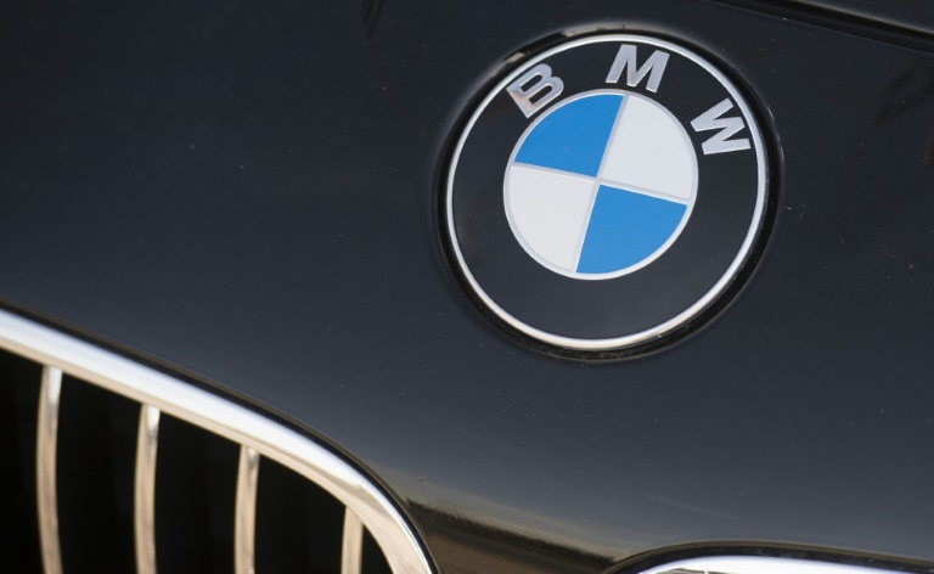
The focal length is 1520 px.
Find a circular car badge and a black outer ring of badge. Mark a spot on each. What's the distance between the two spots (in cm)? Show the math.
Circular car badge: at (607, 192), depth ≈ 38.1 cm
Black outer ring of badge: at (629, 280), depth ≈ 37.7 cm
Difference in the image plane ≈ 2.3 cm
Depth difference = 38.1 - 37.7 = 0.4 cm
Straight-line distance = √(difference in the image plane² + depth difference²) = √(2.3² + 0.4²) = 2.3 cm
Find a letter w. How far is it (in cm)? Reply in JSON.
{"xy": [724, 129], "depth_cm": 38.4}
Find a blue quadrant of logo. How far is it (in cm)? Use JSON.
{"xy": [625, 229], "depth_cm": 37.8}
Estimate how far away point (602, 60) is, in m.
0.395
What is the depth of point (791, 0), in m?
0.404
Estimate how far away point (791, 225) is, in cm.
37.9
